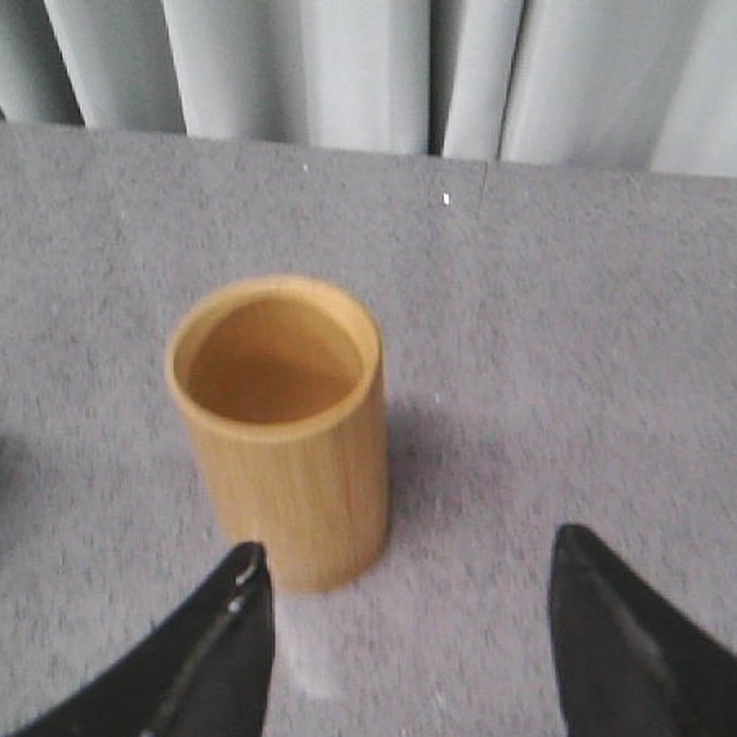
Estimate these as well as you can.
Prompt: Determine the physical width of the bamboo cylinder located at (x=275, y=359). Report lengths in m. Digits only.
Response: 0.074

